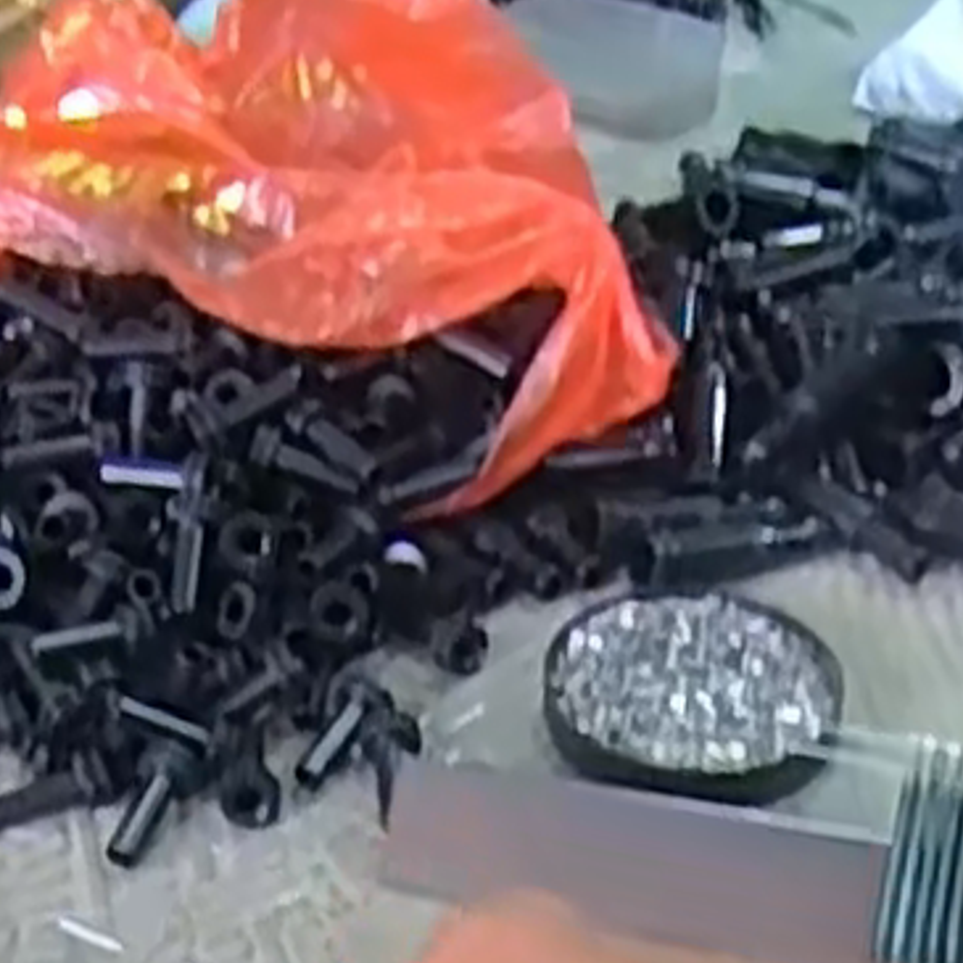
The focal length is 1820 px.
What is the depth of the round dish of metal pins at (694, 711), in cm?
54.2
